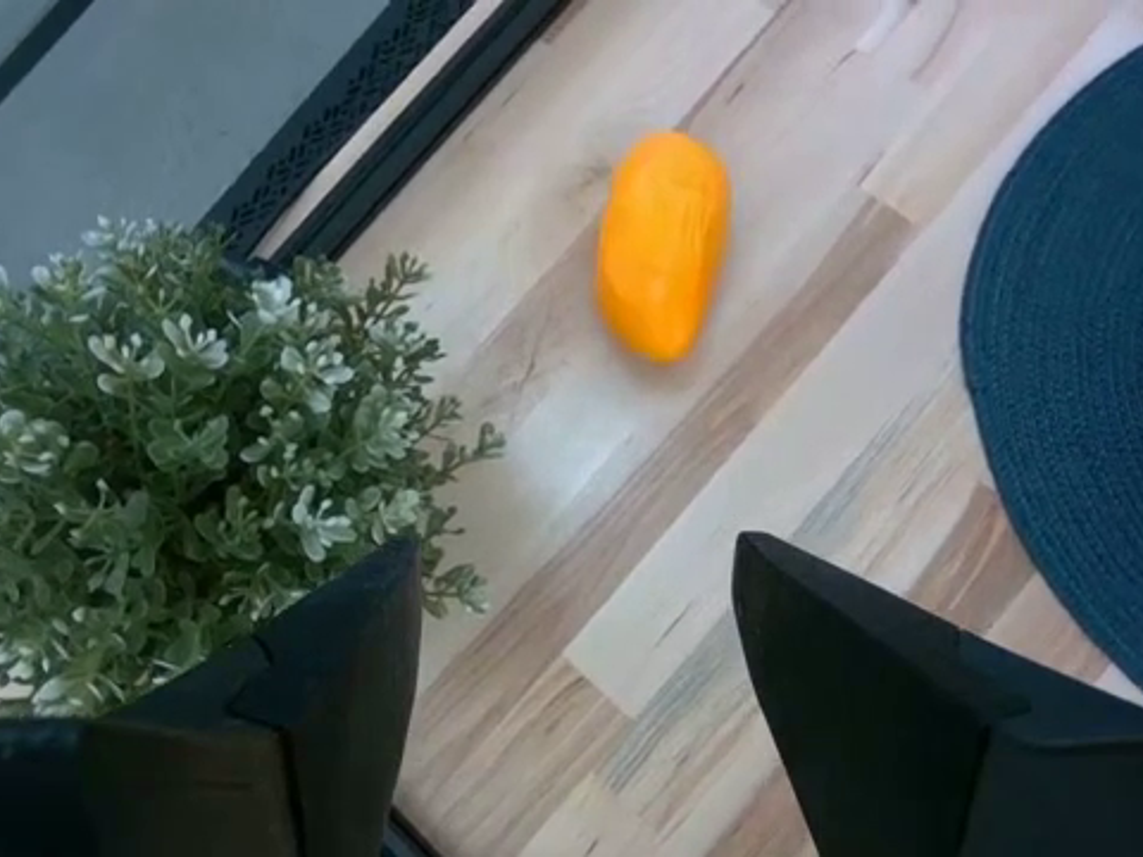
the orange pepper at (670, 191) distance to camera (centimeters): 34.8
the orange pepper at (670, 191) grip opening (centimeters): 5.6
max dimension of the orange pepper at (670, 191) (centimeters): 10.5
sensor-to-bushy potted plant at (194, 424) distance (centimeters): 20.4
